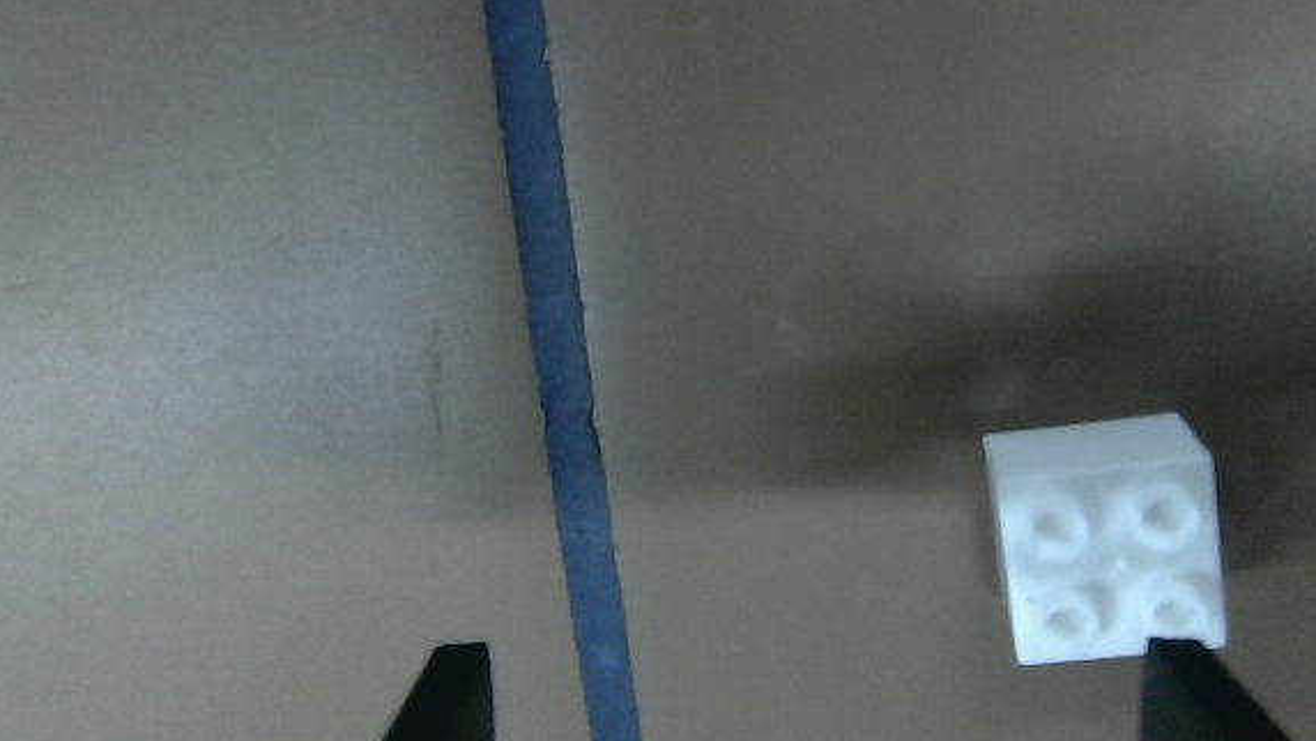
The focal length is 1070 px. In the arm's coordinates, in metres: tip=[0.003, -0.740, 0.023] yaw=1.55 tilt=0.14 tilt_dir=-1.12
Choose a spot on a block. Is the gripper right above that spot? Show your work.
Block: pixel (1103, 537)
Going straight down, the gripper lands at: (831, 563)
Error right in the image ≈ 0.043 m
Error up in the image ≈ 0.015 m
Image right, in the arm's axes = (cos(yaw), sin(yaw)) = (cos(1.55), sin(1.55)) = (0.021, 1.000)
Image up, in the arm's axes = (-sin(yaw), cos(yaw)) = (-1.000, 0.021)
Move = error right × image right + error up × image up = 0.043 × (0.021, 1.000) + 0.015 × (-1.000, 0.021) = (-0.014, 0.043) m
New position = tip + move = (0.003, -0.740) + (-0.014, 0.043) = (-0.011, -0.697) m
Length of the move = √((-0.014)² + 0.043²) = 0.045 m
Lined up (within 0.02 m)? 0.045 ≥ 0.02, so no
